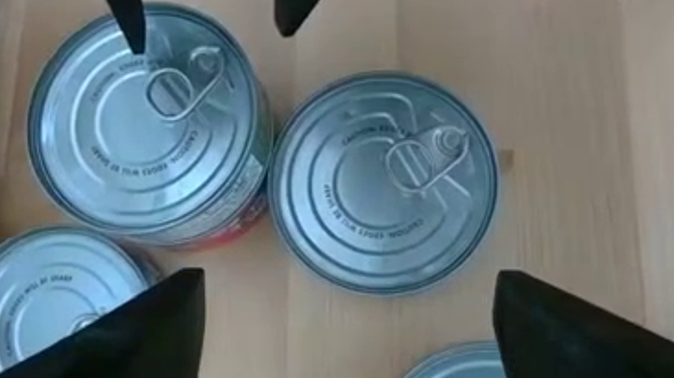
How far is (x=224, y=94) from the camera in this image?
0.686 ft

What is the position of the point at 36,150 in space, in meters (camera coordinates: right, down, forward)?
(-0.109, -0.014, 0.209)

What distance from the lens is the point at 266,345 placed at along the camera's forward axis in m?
0.249

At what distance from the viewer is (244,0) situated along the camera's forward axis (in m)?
0.282

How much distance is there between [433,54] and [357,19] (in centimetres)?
3.8

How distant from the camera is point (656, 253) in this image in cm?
24.1

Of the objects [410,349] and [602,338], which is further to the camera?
[410,349]

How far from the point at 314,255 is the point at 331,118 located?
53mm

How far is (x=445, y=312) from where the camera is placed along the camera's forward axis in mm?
244

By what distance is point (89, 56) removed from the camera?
21.6cm

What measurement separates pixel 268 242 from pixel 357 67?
8.8 centimetres

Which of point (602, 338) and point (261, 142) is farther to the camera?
point (261, 142)

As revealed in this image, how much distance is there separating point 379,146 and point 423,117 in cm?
2.0

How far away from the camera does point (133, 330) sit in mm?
75

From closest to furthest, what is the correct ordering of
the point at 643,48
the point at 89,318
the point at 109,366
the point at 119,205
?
1. the point at 109,366
2. the point at 119,205
3. the point at 89,318
4. the point at 643,48

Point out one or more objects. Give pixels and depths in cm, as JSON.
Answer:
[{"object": "single tin", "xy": [386, 185], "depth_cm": 22.8}]

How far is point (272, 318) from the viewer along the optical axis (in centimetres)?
25.1

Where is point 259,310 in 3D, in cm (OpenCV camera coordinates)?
(-3.3, 5.2, 25.2)
